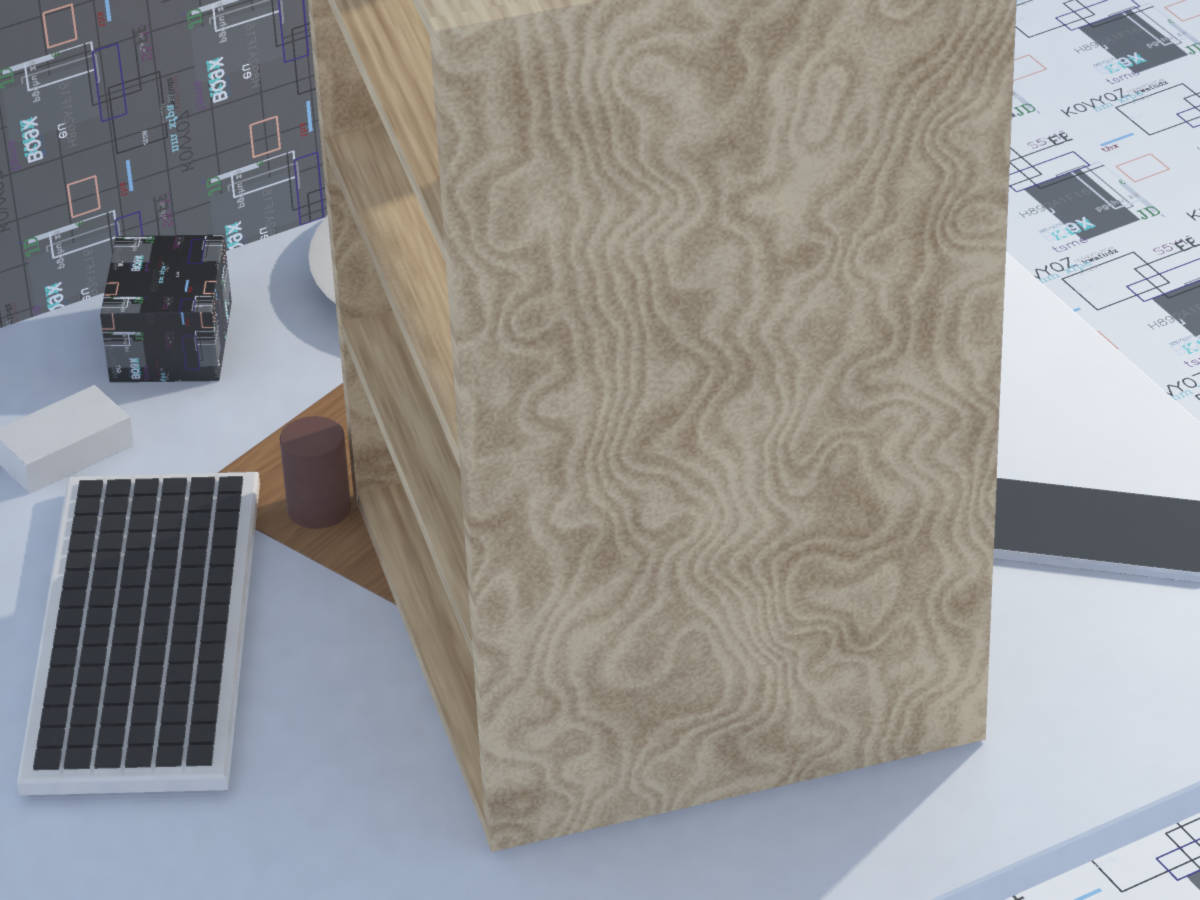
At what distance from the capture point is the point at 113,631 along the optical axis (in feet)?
8.174

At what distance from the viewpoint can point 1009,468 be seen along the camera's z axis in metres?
2.623

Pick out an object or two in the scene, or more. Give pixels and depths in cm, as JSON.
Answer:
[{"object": "block", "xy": [64, 438], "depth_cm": 263.9}, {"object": "keyboard", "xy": [142, 636], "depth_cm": 248.7}]

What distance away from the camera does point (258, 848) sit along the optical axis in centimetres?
235.9

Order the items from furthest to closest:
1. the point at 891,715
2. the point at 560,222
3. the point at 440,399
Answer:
1. the point at 891,715
2. the point at 440,399
3. the point at 560,222

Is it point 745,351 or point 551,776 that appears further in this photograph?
point 551,776

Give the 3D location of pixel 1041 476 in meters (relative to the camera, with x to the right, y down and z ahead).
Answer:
(0.299, 0.018, 2.615)

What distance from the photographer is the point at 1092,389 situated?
268.8 centimetres

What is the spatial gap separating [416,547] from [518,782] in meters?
0.282

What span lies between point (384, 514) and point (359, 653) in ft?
0.407

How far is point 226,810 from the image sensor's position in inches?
93.92

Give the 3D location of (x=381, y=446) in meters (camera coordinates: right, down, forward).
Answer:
(-0.146, -0.002, 2.584)

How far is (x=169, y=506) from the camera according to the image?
2589 mm

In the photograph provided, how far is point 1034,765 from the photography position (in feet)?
7.855

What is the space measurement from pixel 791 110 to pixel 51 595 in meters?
0.703

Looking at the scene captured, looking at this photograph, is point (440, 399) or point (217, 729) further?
point (217, 729)

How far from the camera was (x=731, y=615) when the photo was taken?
2285 mm

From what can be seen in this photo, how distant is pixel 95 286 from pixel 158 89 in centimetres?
17.4
